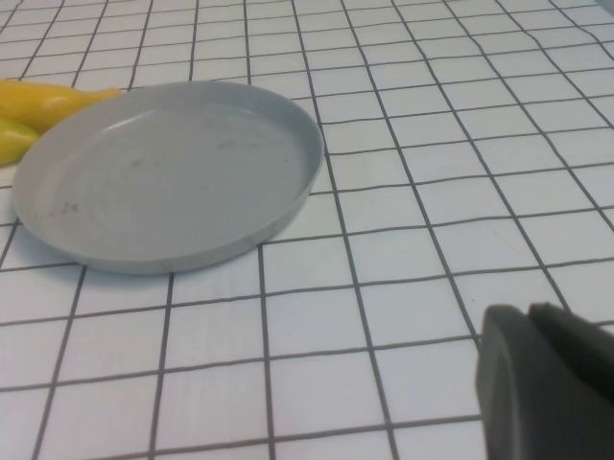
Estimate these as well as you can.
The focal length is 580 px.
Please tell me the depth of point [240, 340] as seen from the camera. It's about 11.0 inches away.
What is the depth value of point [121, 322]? 11.5 inches from the camera.
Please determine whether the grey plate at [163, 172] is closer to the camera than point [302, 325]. No
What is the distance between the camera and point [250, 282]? 12.2 inches.
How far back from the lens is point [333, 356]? Somewhere near 10.7 inches.
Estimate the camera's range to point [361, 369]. 10.4 inches.
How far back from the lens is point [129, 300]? 11.9 inches or so.
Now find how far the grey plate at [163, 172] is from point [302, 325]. I get 6.2 inches.
